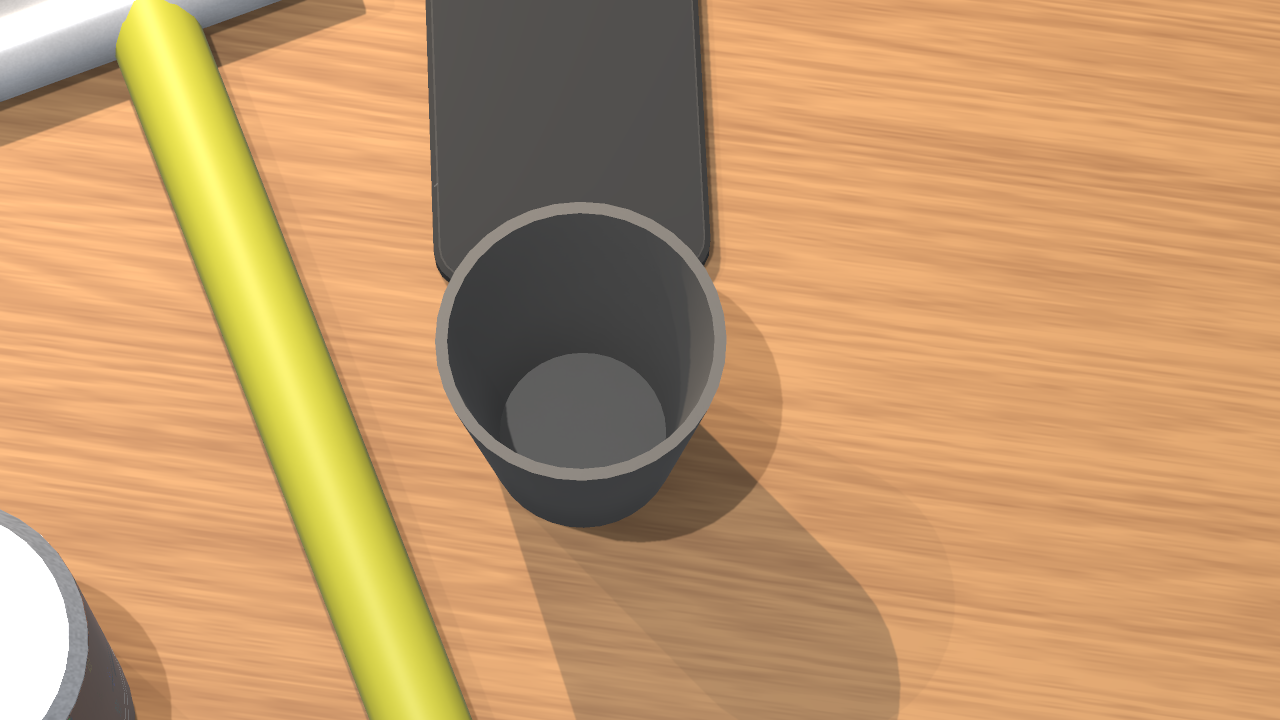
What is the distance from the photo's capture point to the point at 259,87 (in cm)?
112.4

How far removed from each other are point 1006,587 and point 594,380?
0.124m

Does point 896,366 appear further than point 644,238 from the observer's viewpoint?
Yes

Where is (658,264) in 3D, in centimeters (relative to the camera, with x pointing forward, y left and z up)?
(103.2, -0.5, 2.4)

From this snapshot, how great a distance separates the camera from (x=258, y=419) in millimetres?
1078

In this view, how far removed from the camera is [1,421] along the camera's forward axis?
3.595 ft

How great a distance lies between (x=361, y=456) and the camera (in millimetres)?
1073

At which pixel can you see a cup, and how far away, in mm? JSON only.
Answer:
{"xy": [581, 357], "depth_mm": 1098}

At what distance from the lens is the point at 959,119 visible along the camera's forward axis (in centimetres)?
112.3

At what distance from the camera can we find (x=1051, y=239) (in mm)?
1113

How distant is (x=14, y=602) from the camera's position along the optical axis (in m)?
0.969

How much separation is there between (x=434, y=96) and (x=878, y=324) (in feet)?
0.449

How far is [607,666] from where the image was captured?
107.8cm

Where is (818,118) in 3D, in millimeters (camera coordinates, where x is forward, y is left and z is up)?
(1123, -49, 67)

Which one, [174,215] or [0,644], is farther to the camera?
[174,215]

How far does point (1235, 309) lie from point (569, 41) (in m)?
0.197

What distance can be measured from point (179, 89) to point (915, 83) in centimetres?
20.3

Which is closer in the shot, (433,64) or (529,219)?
(529,219)
